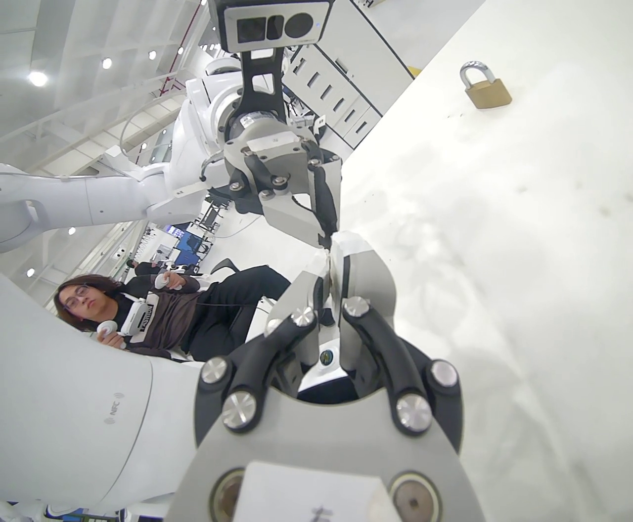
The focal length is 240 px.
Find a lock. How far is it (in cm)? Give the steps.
Location: (487, 90)
Edges: (468, 96), (495, 78)
Size in pixels = √((495 - 468)² + (96 - 78)²) = 32 px
Actual size ≈ 3.5 cm
Distance = focal length × actual size / size in pixels = 240 × 3.5 / 32 = 26.2 cm
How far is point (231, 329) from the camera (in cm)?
141.3
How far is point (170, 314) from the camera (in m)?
1.318
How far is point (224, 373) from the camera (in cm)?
7.1
